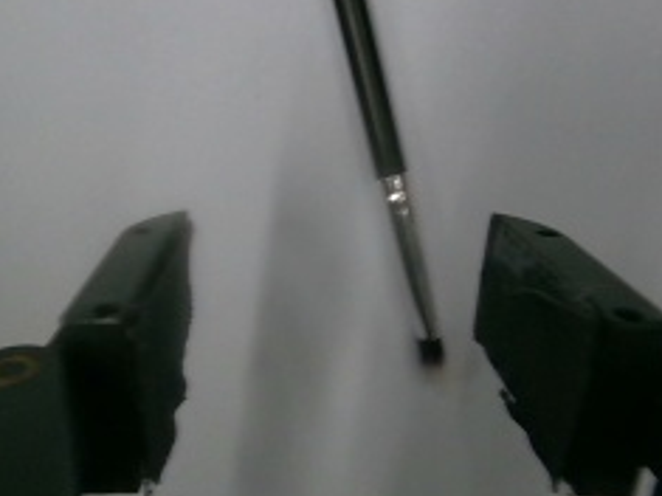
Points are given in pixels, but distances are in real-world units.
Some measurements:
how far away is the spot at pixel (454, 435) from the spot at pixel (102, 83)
~12.6 centimeters

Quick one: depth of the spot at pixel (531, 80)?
~14.8 centimeters

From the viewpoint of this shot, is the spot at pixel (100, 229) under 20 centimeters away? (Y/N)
Y

